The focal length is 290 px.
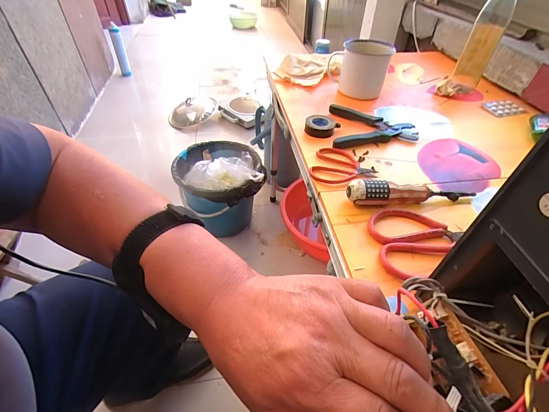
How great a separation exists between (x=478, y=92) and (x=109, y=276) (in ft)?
2.66

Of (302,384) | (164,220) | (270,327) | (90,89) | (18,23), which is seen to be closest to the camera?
(302,384)

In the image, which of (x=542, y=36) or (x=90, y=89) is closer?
(x=542, y=36)

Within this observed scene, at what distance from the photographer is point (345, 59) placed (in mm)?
602

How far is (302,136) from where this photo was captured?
54.9 centimetres

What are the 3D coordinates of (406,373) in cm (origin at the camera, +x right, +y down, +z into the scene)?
(7.0, 9.0, 15.7)

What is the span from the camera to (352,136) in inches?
19.98

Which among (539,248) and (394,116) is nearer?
(539,248)

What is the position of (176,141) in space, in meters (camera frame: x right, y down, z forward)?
(-0.548, -0.364, 1.645)

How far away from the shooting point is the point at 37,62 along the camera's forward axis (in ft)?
3.97

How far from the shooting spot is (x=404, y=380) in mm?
155

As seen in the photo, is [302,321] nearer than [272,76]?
Yes

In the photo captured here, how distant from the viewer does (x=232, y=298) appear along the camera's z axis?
7.92 inches

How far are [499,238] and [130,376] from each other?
2.036ft

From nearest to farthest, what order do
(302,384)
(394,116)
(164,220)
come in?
(302,384) < (164,220) < (394,116)

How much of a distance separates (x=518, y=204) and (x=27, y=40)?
64.50 inches

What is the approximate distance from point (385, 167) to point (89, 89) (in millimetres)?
1827

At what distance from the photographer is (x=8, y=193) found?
20.9 cm

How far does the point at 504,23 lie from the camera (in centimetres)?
57.9

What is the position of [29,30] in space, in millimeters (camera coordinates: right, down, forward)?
(-983, -704, 1179)

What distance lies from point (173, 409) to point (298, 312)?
0.70 m

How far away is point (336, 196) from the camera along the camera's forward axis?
1.387 ft

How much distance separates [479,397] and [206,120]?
1596 millimetres
